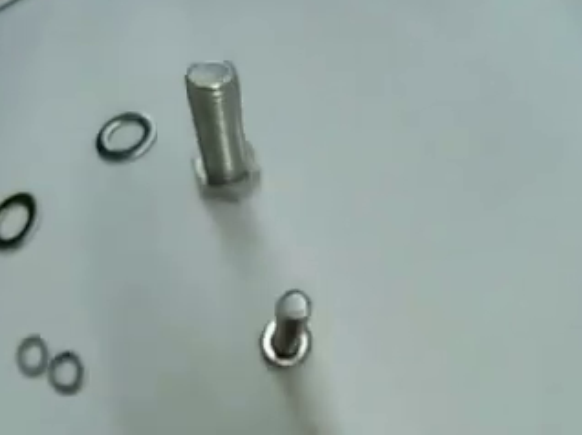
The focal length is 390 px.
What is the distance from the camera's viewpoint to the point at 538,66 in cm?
27.2

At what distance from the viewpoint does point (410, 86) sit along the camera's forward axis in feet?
0.76

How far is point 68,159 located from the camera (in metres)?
0.19

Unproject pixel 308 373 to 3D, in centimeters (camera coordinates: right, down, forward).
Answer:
(0.8, 6.2, 14.5)

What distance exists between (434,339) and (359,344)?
35 millimetres

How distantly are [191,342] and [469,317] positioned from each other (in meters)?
0.12

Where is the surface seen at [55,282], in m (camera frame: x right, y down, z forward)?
(-0.111, 0.027, 0.158)

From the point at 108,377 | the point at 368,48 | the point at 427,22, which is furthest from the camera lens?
the point at 427,22

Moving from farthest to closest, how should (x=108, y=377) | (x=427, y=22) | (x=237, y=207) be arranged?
1. (x=427, y=22)
2. (x=237, y=207)
3. (x=108, y=377)

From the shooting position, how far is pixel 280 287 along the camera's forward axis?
0.16 meters

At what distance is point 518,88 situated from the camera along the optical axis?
0.25m

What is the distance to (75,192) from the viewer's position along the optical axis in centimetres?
18.3

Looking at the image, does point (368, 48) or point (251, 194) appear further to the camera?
point (368, 48)

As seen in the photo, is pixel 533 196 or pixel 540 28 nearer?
pixel 533 196

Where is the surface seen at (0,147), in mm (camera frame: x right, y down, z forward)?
(-185, -56, 200)

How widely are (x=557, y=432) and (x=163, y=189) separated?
0.23 m

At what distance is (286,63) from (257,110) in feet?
0.16

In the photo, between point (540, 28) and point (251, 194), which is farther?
point (540, 28)

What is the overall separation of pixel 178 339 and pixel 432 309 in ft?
0.36

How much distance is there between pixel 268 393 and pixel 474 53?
0.922ft

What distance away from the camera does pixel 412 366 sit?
14.9cm

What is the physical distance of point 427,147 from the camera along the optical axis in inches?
8.16

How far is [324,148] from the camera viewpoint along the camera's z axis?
201 mm
